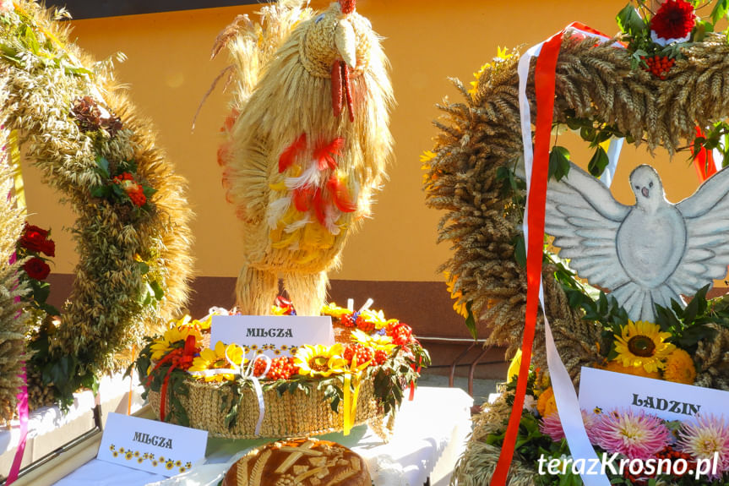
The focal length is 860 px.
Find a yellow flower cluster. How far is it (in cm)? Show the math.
Pixel: (650, 354)
Opposite edges: (615, 339), (695, 373)
Apparent size = √((695 − 615)² + (373 − 339)²) = 87 px
Actual size ≈ 13.1 cm
Distance = focal length × actual size ÷ apparent size = 860 × 13.1 ÷ 87 = 129.5 cm
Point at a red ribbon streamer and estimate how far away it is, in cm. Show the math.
Pixel: (176, 362)
Opposite edges: (160, 419), (191, 334)
Apparent size = √((191 − 160)² + (419 − 334)²) = 90 px
Actual size ≈ 15.3 cm
Distance = focal length × actual size ÷ apparent size = 860 × 15.3 ÷ 90 = 146.2 cm
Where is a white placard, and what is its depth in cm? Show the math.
Pixel: (271, 331)
Opposite edges: (210, 330), (333, 331)
Apparent size = √((333 − 210)² + (331 − 330)²) = 123 px
Actual size ≈ 21.6 cm
Distance = focal length × actual size ÷ apparent size = 860 × 21.6 ÷ 123 = 151.0 cm
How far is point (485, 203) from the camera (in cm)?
133.4
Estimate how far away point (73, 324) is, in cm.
152.6
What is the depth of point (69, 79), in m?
1.534
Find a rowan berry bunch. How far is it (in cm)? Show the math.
Pixel: (276, 368)
Opposite edges: (253, 368), (297, 367)
Apparent size = √((297 − 253)² + (368 − 367)²) = 44 px
Actual size ≈ 7.2 cm
Distance = focal length × actual size ÷ apparent size = 860 × 7.2 ÷ 44 = 140.7 cm
